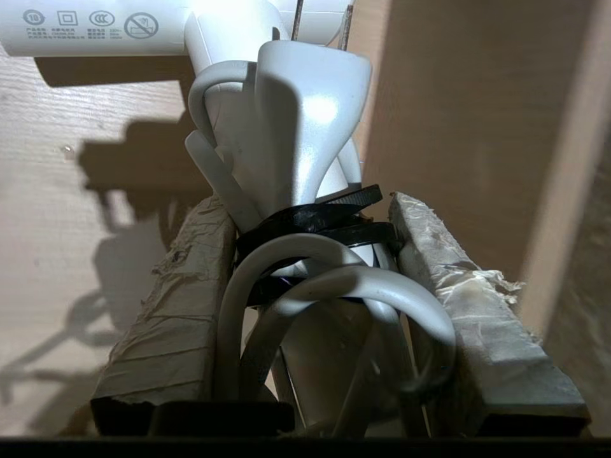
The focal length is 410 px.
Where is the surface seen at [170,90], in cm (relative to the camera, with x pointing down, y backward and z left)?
(-6.1, -17.7, 5.9)

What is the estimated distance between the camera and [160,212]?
0.614 feet

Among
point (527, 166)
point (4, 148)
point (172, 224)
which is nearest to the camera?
point (4, 148)

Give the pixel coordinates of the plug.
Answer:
[310, 128]

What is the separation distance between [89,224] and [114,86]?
6.1 centimetres

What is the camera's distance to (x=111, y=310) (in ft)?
0.617

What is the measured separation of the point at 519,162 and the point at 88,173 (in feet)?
0.728

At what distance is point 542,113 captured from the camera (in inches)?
8.95

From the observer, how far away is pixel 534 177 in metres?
0.231

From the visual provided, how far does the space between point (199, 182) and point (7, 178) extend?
78 mm

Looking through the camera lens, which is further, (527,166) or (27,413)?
(527,166)

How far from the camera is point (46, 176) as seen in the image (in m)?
0.164

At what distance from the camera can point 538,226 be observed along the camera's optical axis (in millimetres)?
229

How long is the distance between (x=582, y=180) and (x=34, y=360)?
0.904 ft

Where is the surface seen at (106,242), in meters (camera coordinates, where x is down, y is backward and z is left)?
(0.006, -0.180, 0.090)

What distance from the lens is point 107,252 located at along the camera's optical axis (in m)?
0.181

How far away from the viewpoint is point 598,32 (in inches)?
8.02
